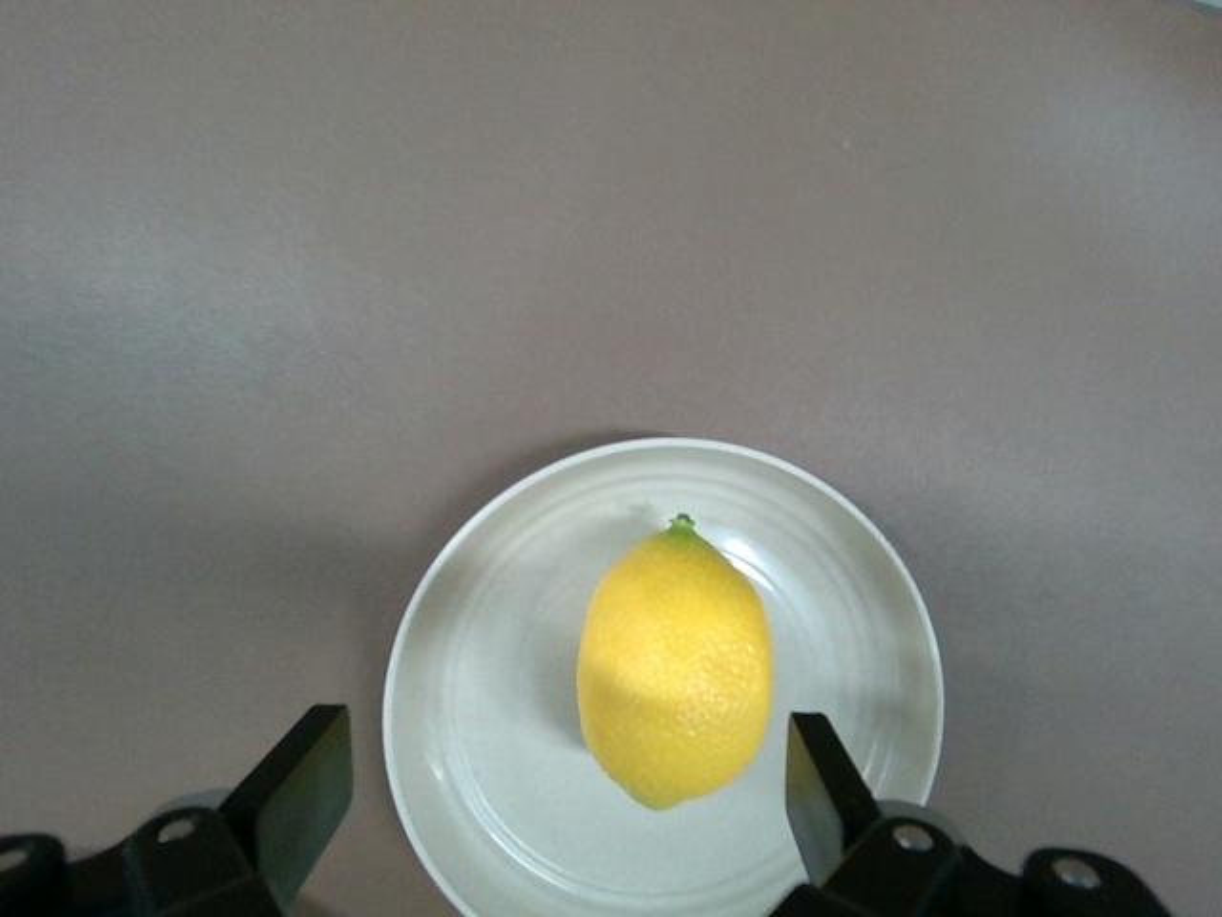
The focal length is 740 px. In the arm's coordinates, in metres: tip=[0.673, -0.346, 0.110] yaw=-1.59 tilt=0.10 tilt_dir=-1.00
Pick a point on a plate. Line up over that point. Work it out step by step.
Plate: at (516, 822)
Where the gripper would land: (565, 629)
Error right in the image ≈ -0.020 m
Error up in the image ≈ -0.070 m
Image right, in the arm's axes = (cos(yaw), sin(yaw)) = (cos(-1.59), sin(-1.59)) = (-0.019, -1.000)
Image up, in the arm's axes = (-sin(yaw), cos(yaw)) = (1.000, -0.019)
Move = error right × image right + error up × image up = -0.020 × (-0.019, -1.000) + (-0.070) × (1.000, -0.019) = (-0.070, 0.021) m
New position = tip + move = (0.673, -0.346) + (-0.070, 0.021) = (0.603, -0.325) m
Distance to move = √((-0.070)² + 0.021²) = 0.073 m
Lined up before the move (within 0.02 m)? 0.073 ≥ 0.02, so no
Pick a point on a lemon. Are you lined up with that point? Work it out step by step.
Lemon: at (676, 644)
Where the gripper would land: (565, 629)
Error right in the image ≈ 0.033 m
Error up in the image ≈ 0.007 m (as if seen from straight overhead; perspective puts the point's pixel below the landing spot)
Image right, in the arm's axes = (cos(yaw), sin(yaw)) = (cos(-1.59), sin(-1.59)) = (-0.019, -1.000)
Image up, in the arm's axes = (-sin(yaw), cos(yaw)) = (1.000, -0.019)
Move = error right × image right + error up × image up = 0.033 × (-0.019, -1.000) + 0.007 × (1.000, -0.019) = (0.006, -0.033) m
New position = tip + move = (0.673, -0.346) + (0.006, -0.033) = (0.679, -0.379) m
Distance to move = √(0.006² + (-0.033)²) = 0.034 m
Lined up (within 0.02 m)? 0.034 ≥ 0.02, so no
